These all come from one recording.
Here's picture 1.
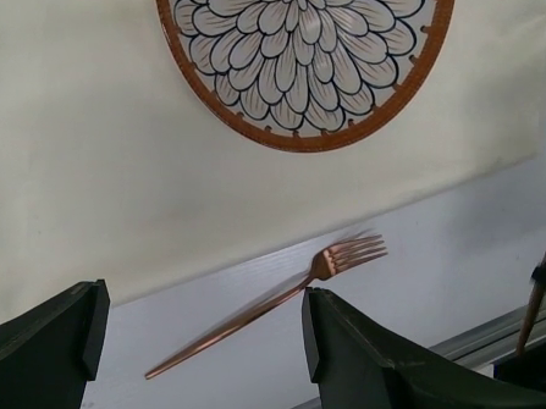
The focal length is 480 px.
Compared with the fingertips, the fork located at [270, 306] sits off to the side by 4.4cm to the right.
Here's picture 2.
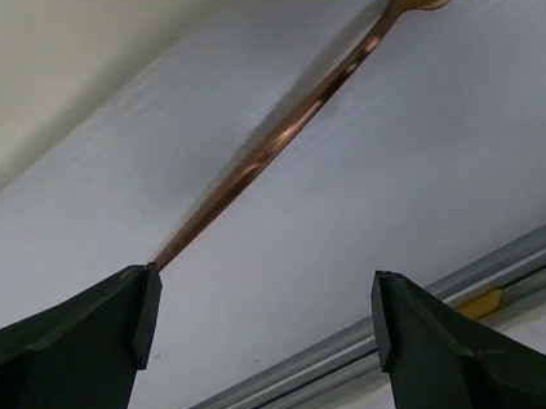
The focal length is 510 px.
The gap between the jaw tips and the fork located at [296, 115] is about 6.5cm.
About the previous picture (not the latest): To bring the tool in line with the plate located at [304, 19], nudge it right.
